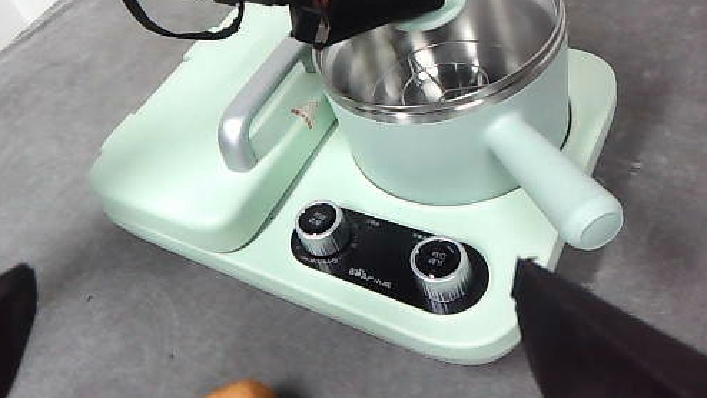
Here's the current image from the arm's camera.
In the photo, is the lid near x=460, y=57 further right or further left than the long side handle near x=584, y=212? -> left
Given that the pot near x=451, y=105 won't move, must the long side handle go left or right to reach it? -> left
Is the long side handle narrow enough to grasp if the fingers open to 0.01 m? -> no
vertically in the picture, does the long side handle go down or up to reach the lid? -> up
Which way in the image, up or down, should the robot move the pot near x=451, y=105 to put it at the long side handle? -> down
